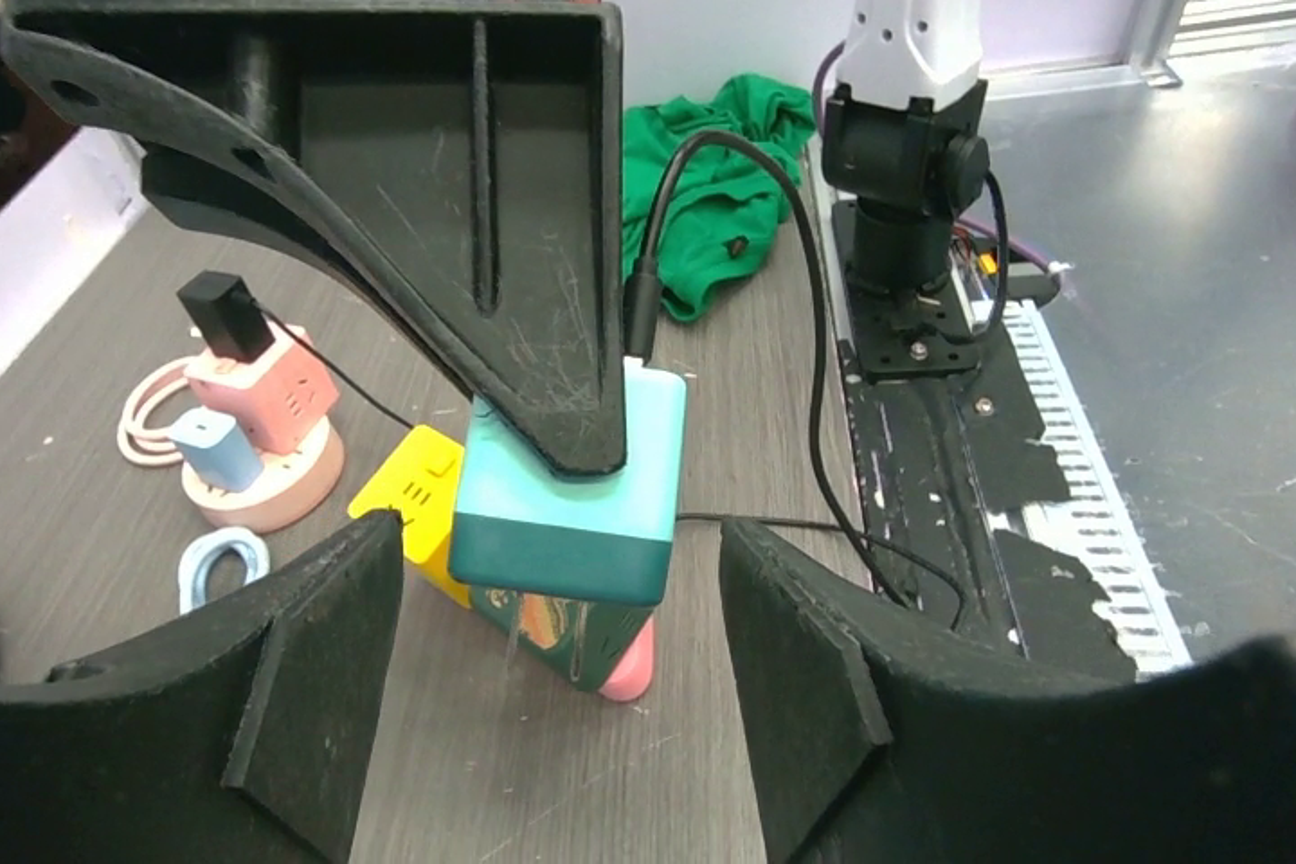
Is the sign of range_to(the teal charger) minus range_to(the black adapter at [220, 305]) positive or negative?
negative
Would taping a card over the right half of the image leave the black adapter mostly uncovered?
yes
Dragging the black adapter to the left in the image: away from the centre or toward the centre?
away from the centre
